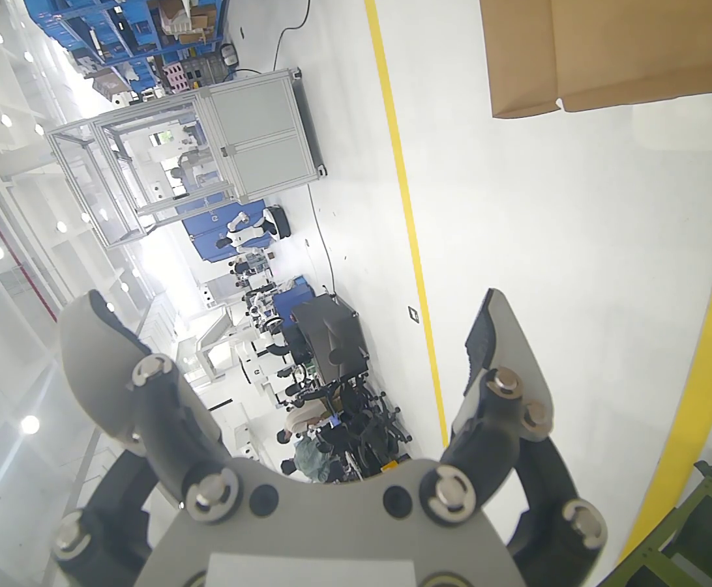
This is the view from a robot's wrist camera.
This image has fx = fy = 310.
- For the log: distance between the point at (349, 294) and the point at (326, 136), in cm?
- 172.6 cm
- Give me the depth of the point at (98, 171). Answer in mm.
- 2345 mm
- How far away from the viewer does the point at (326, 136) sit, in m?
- 2.599 m
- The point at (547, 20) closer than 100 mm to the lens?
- nope
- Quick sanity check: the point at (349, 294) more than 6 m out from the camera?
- nope
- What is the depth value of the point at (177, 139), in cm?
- 308.0 cm
